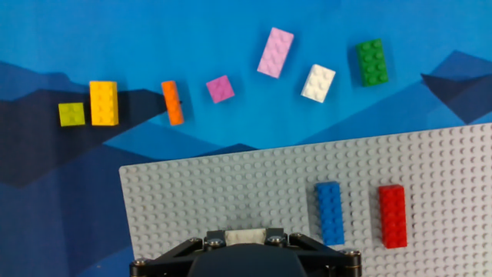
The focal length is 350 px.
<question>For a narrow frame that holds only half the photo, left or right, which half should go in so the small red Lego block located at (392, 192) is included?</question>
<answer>right</answer>
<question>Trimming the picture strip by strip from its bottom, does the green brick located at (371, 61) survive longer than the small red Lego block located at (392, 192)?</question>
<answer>yes</answer>
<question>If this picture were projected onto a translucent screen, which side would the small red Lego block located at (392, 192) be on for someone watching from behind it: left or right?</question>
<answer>left</answer>
